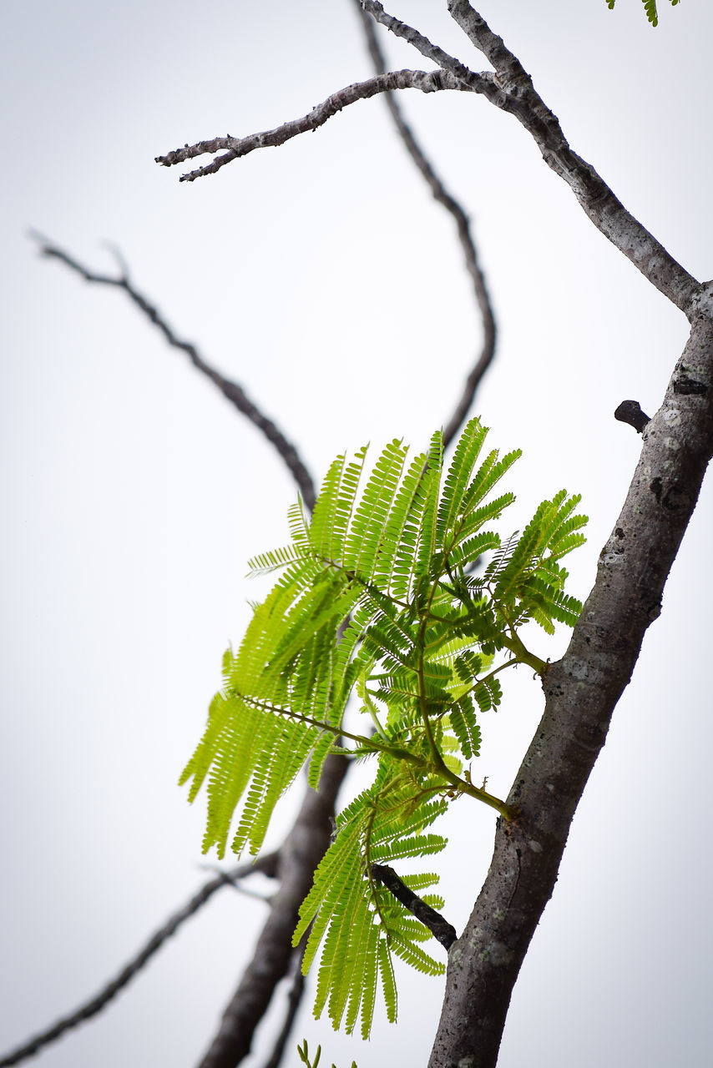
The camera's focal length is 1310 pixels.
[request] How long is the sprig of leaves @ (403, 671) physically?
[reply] 305 mm.
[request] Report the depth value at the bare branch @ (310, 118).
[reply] 740 mm.
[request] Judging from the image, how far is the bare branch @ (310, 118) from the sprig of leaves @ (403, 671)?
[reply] 319 mm.
